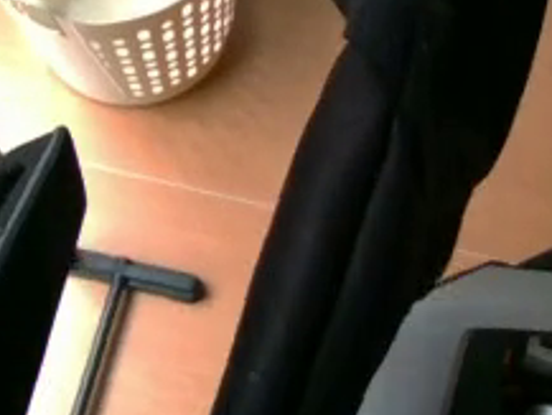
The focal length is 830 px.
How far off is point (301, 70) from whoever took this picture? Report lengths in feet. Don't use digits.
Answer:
four feet
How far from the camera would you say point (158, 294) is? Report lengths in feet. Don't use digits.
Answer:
four feet
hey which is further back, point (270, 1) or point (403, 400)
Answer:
point (270, 1)
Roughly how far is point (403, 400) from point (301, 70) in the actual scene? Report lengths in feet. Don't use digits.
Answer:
two feet
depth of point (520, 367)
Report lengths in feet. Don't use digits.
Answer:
four feet
